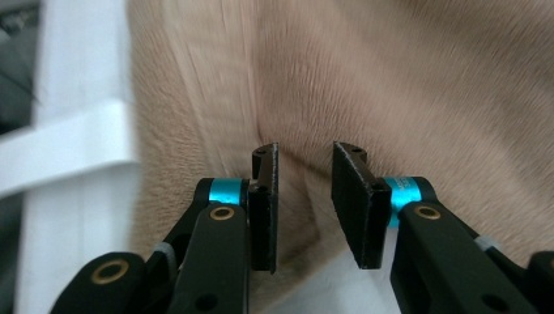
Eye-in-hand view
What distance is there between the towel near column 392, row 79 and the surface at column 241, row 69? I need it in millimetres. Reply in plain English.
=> The 3D distance between the towel near column 392, row 79 and the surface at column 241, row 69 comes to 82 millimetres.
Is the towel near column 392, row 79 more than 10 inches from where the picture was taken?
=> No
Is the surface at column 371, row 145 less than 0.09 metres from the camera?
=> No
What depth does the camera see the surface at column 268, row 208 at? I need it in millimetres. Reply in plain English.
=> The depth of the surface at column 268, row 208 is 75 millimetres.
